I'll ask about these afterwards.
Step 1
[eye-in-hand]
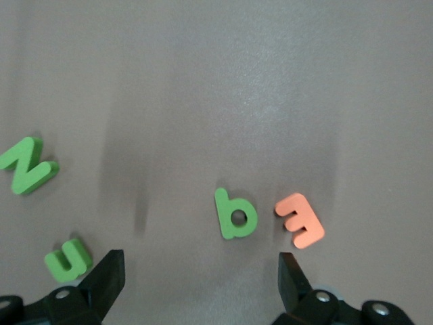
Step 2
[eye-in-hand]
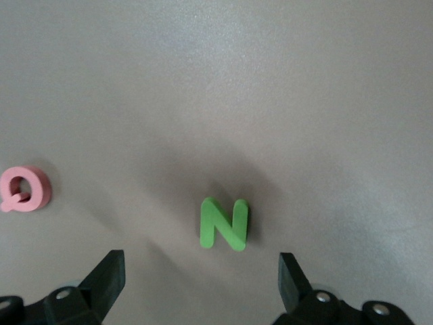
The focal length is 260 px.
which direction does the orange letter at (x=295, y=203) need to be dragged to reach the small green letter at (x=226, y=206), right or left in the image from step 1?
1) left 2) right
1
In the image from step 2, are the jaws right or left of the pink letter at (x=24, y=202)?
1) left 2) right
2
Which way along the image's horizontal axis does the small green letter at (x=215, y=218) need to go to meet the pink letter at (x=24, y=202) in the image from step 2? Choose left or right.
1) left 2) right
1
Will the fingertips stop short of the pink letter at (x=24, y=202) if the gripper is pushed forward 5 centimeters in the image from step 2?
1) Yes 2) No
2
